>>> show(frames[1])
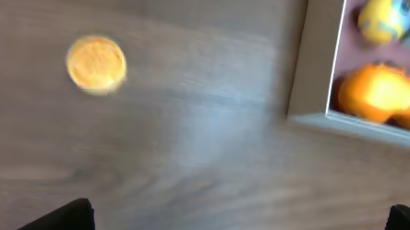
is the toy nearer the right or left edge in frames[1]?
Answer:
right
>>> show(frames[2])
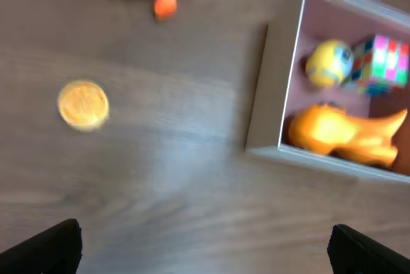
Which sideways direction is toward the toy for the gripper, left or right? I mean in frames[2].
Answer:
right
